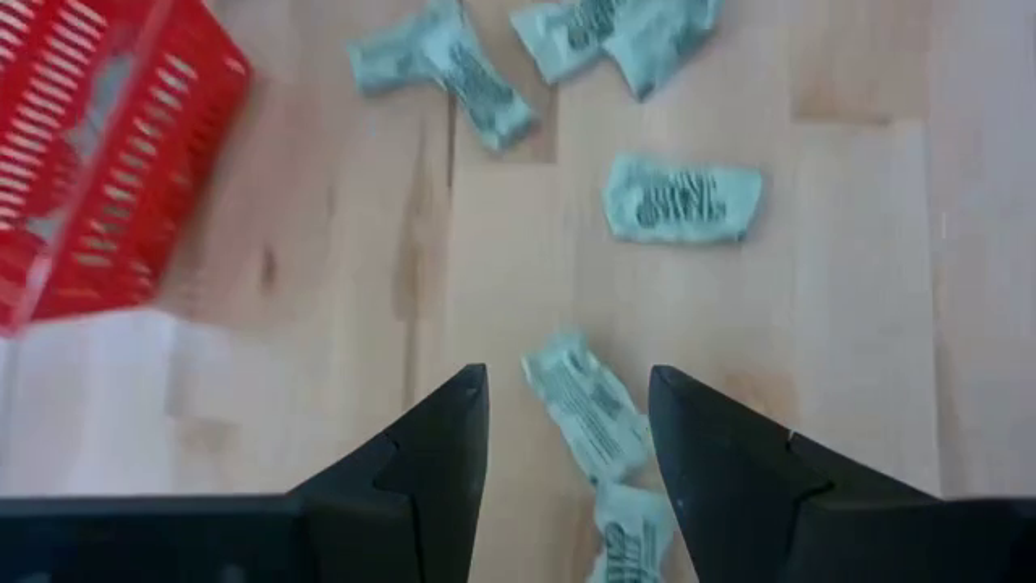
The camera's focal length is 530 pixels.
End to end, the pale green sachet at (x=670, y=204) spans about 54 millimetres.
